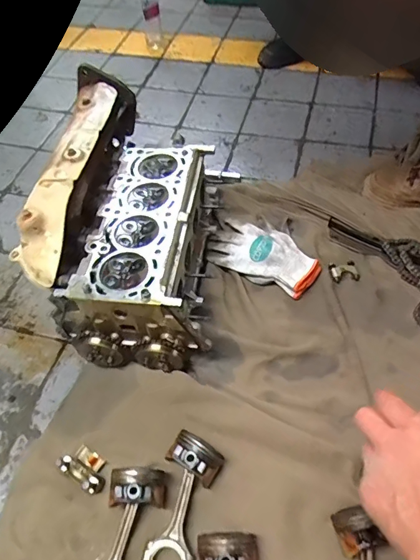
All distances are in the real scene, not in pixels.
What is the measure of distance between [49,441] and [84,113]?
20.04 inches

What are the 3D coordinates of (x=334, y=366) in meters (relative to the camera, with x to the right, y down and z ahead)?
(0.194, 0.135, 0.674)

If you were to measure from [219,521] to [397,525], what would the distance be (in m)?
0.28

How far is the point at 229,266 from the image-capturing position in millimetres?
764

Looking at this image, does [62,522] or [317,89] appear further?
[317,89]

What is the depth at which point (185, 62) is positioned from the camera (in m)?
1.11

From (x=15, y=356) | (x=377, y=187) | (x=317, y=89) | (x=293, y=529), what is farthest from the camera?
(x=317, y=89)

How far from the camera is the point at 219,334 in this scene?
69.1 centimetres

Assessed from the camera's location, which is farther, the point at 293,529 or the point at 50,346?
the point at 50,346

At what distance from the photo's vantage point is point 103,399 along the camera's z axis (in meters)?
0.65

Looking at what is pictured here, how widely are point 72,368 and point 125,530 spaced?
25.7 cm

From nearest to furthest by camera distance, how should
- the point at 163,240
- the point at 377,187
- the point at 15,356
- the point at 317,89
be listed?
the point at 163,240 → the point at 15,356 → the point at 377,187 → the point at 317,89

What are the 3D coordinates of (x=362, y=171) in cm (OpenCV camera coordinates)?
(31.0, -22.1, 88.1)

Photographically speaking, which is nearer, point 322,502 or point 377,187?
point 322,502

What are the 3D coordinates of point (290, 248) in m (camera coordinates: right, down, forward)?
(0.143, -0.056, 0.767)

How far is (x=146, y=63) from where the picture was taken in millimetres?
1108

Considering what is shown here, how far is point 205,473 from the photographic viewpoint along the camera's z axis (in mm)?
542

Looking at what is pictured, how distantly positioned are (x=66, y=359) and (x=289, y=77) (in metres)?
0.83

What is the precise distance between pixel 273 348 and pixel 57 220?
1.225ft

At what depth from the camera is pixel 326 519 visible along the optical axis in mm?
531

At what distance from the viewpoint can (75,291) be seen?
1.876 ft

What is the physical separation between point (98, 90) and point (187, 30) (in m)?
0.62

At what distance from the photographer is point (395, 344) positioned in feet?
2.25
